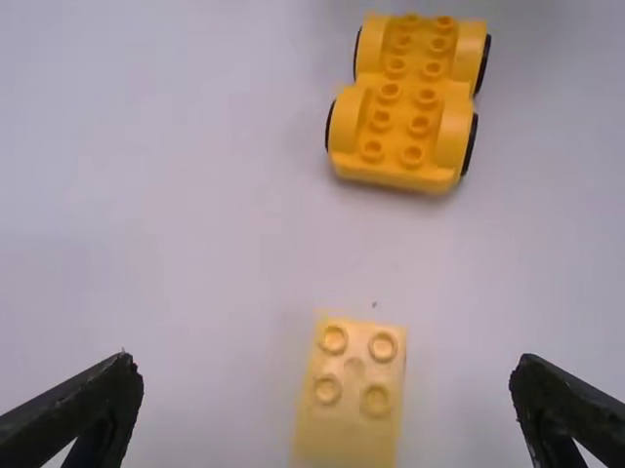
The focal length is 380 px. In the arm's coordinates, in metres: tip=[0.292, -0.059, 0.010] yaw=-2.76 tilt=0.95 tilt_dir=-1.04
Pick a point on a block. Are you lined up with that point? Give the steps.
Block: pixel (353, 389)
Where the gripper would land if it went straight down: (341, 387)
Error right in the image ≈ 0.003 m
Error up in the image ≈ 0.000 m
Image right, in the arm's axes = (cos(yaw), sin(yaw)) = (cos(-2.76), sin(-2.76)) = (-0.928, -0.372)
Image up, in the arm's axes = (-sin(yaw), cos(yaw)) = (0.372, -0.928)
Move = error right × image right + error up × image up = 0.003 × (-0.928, -0.372) + 0.000 × (0.372, -0.928) = (-0.003, -0.001) m
New position = tip + move = (0.292, -0.059) + (-0.003, -0.001) = (0.289, -0.060) m
Distance to move = √((-0.003)² + (-0.001)²) = 0.003 m
Lined up (within 0.02 m)? 0.003 < 0.02, so yes
